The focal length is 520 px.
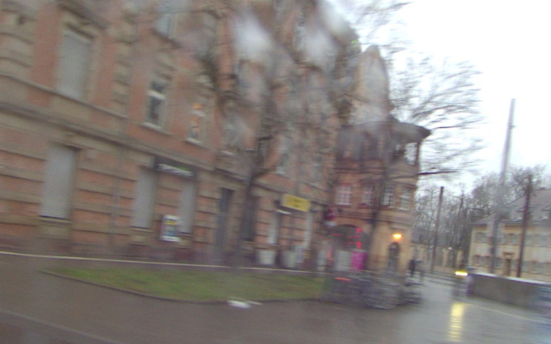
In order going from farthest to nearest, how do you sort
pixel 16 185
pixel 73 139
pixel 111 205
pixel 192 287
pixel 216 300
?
pixel 111 205 → pixel 73 139 → pixel 16 185 → pixel 192 287 → pixel 216 300

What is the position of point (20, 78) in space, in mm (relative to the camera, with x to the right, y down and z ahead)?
(-7552, -2611, 16163)

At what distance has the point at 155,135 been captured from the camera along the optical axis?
836 inches

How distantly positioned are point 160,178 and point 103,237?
3.75 m

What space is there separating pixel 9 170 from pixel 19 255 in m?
2.60

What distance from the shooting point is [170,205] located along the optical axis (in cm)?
2191

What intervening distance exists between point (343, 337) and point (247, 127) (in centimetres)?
1930

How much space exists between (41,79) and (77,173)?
307cm

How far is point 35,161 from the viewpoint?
16.6 meters

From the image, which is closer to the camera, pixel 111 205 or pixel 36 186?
pixel 36 186

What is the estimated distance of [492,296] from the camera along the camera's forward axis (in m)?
26.4

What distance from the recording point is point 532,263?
200 feet

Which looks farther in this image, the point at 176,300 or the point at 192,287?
the point at 192,287

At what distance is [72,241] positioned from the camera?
17.8 meters

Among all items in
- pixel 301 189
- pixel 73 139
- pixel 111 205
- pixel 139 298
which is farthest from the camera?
pixel 301 189

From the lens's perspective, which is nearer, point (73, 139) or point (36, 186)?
point (36, 186)

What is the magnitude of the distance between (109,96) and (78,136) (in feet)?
6.43

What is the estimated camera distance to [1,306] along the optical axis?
780cm

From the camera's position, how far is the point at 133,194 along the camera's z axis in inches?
794

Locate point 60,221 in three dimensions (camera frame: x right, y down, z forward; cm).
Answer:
(-713, 162, 1740)

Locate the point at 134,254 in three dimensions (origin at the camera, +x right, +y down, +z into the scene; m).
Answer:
(-5.59, 3.15, 20.46)

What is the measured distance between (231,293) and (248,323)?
3.96m

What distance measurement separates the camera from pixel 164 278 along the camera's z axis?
45.4 ft
